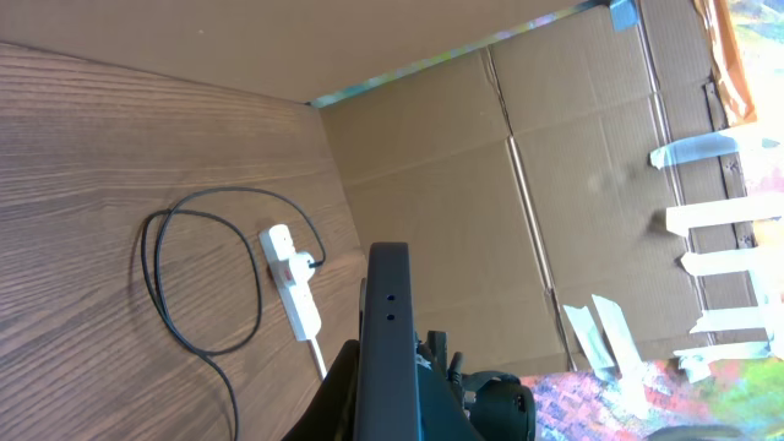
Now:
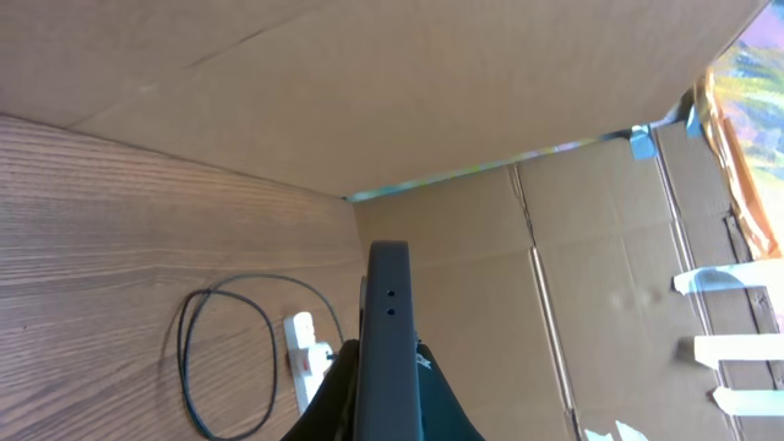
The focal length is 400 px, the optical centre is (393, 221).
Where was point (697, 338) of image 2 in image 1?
[669, 210]
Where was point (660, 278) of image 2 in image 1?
[637, 155]
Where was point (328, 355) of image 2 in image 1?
[311, 264]
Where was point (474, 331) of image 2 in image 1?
[455, 227]
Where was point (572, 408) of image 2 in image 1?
[552, 288]
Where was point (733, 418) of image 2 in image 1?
[697, 278]
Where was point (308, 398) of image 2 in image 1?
[296, 309]
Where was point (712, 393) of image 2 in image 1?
[680, 259]
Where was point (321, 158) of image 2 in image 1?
[271, 53]
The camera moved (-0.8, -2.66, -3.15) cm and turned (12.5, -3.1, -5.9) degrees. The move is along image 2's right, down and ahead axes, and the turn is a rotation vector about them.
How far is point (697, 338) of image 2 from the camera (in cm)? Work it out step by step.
In image 1: (669, 210)
Lens distortion: small
Corrected for the turn = (669, 210) rotated by (-12.5, 3.1, 5.9) degrees = (705, 331)
Parallax in x = 705 - 697 = 8 px, too small to triangulate
Estimated depth ~ 83.5 cm
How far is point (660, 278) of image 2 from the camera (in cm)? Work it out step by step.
In image 1: (637, 155)
Lens distortion: small
Corrected for the turn = (637, 155) rotated by (-12.5, 3.1, 5.9) degrees = (668, 269)
Parallax in y = 269 - 278 = -9 px, too small to triangulate
Estimated depth ~ 86.6 cm
